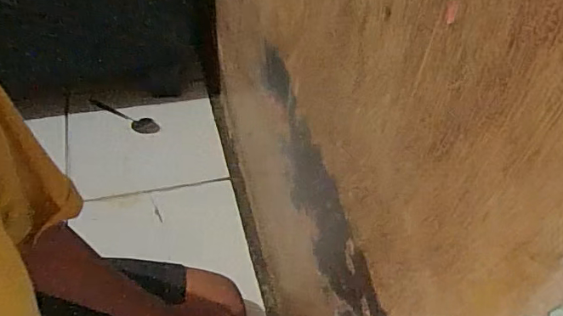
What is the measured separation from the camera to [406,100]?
10.82 inches

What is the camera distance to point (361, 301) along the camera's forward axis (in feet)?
1.29

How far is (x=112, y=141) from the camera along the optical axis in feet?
3.31

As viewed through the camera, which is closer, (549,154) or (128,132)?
(549,154)

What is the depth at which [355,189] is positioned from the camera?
37.9 cm

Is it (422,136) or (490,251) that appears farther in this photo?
(422,136)

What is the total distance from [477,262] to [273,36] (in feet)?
1.23

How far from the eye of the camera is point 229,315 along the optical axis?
63.8 cm

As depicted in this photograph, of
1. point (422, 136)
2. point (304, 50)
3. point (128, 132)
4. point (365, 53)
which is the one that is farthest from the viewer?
point (128, 132)

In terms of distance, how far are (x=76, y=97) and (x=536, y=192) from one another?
101.8 centimetres

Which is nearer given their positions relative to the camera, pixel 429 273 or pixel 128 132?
pixel 429 273

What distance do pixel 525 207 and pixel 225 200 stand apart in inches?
30.78

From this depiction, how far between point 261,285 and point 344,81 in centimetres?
54.1

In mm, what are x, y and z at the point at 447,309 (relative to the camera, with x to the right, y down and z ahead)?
(91, 83, 270)

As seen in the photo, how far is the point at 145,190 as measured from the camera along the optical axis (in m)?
0.94

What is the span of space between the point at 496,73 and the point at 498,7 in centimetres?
2.6

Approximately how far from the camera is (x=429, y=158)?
0.26m

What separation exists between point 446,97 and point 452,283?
0.10 metres

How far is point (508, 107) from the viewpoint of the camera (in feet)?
0.65

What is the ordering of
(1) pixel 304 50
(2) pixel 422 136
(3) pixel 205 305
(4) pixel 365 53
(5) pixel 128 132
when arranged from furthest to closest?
1. (5) pixel 128 132
2. (3) pixel 205 305
3. (1) pixel 304 50
4. (4) pixel 365 53
5. (2) pixel 422 136

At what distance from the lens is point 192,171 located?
987 millimetres

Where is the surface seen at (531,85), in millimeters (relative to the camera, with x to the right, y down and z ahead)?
(93, -27, 184)

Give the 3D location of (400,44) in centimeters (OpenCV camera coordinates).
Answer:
(6.6, -6.3, 27.3)
